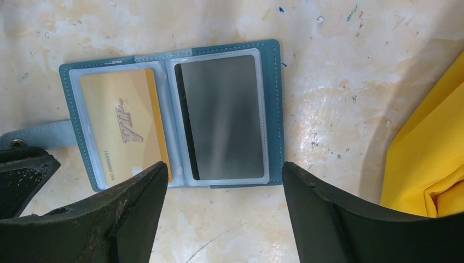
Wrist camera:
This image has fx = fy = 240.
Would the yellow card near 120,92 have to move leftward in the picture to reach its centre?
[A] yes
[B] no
B
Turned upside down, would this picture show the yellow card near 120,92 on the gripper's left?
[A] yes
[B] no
B
